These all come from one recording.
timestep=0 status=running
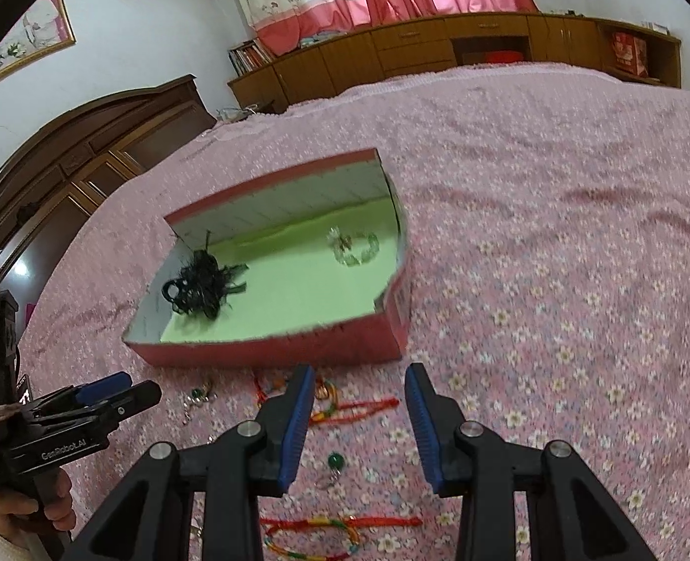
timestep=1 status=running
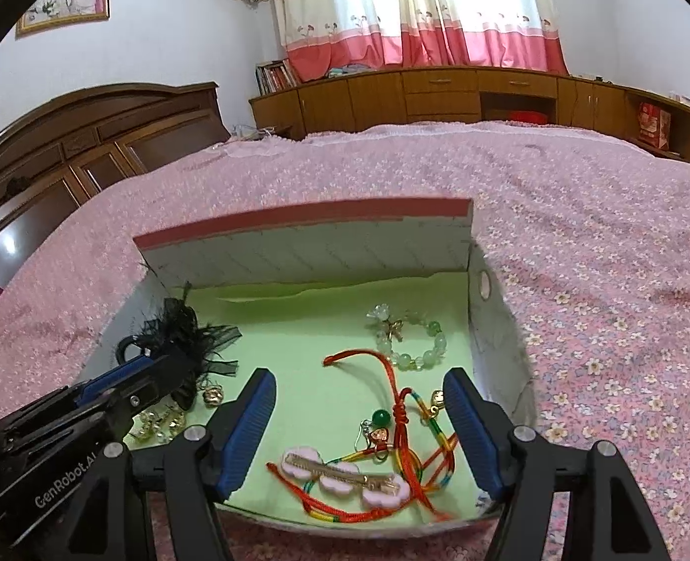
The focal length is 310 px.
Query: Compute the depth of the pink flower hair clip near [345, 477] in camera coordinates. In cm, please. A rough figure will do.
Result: Approximately 12 cm.
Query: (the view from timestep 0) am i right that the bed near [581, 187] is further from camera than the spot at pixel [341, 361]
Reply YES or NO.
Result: YES
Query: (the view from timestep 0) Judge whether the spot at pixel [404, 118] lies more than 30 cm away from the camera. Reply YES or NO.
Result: YES
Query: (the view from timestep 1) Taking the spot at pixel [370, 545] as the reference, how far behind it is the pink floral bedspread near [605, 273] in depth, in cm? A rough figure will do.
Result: by 9 cm
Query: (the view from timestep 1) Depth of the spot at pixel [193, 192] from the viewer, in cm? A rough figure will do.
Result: About 60 cm.
